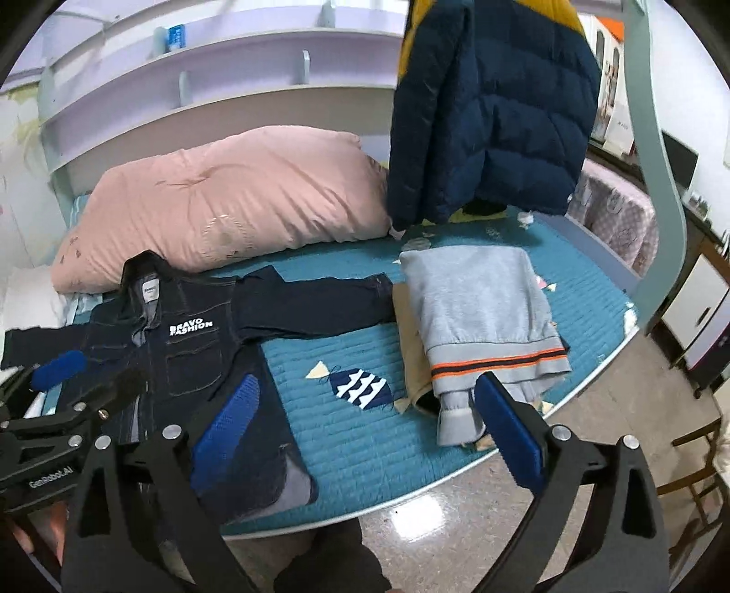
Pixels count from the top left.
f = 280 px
The surface at [433, 112] is how far from the camera? Give it in m.
0.402m

Depth estimate for the surface at [456, 313], please. Give it in m.
0.376m

I'd like the distance from the camera to the surface at [367, 132]. Give it in m.
1.093m

Estimate how far from the lens the surface at [234, 283] is. Give it in m.
0.592m

What's the depth of the surface at [534, 343] in this frame? Give it in m.
0.365m

